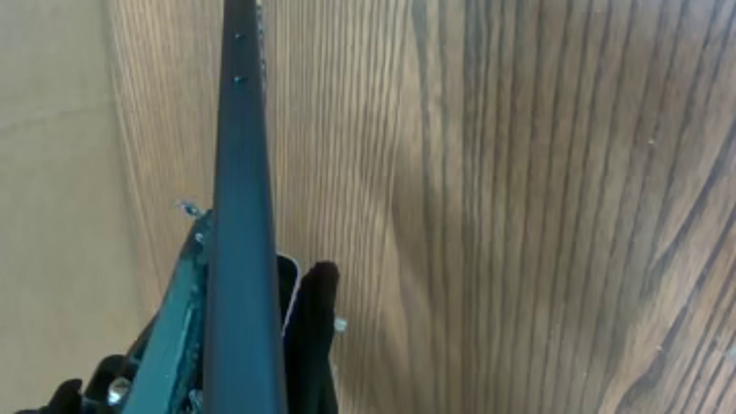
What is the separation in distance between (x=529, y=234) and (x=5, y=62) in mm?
339

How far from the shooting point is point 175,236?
0.49 m

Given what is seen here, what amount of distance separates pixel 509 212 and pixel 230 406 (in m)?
0.24

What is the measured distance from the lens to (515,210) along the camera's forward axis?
0.30 metres

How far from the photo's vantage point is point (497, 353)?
0.33 metres

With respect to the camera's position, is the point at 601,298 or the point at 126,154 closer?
the point at 601,298

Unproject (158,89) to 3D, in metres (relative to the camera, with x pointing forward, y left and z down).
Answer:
(0.437, 0.142, -0.080)

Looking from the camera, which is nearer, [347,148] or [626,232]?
[626,232]

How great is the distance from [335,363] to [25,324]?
0.25 metres

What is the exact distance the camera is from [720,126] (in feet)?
0.79

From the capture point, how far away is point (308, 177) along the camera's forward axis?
0.37 m

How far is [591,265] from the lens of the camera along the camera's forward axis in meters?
0.29

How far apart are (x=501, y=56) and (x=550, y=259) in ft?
0.29

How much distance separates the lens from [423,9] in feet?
0.96

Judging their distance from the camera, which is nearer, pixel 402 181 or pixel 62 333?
pixel 402 181

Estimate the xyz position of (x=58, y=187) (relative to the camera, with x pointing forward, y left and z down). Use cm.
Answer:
(46.7, 23.0, -1.5)

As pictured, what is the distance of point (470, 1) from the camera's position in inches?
10.91

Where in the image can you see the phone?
(244, 218)
